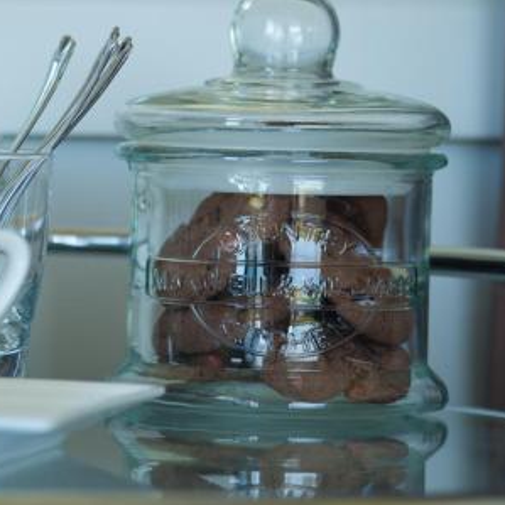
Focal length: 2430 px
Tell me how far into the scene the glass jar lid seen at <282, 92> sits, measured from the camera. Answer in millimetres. 927 mm.
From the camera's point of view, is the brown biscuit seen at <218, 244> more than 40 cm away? Yes.
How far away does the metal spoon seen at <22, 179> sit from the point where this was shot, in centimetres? 90.0 cm.
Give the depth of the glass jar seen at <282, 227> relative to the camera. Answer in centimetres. 89.8 cm.
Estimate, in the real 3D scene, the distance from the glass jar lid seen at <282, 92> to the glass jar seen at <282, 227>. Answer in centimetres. 5.9 cm.
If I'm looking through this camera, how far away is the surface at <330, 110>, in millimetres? 910 mm.
